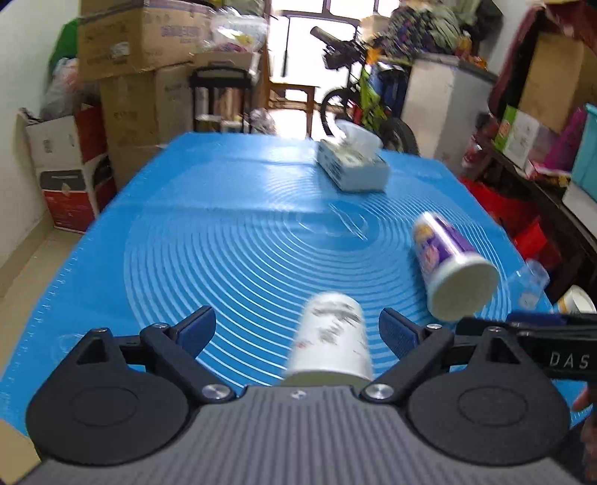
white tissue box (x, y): [353, 164]
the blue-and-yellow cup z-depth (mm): can't see any blue-and-yellow cup
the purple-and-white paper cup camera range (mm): 227
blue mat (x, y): [224, 224]
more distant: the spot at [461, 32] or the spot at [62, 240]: spot at [461, 32]
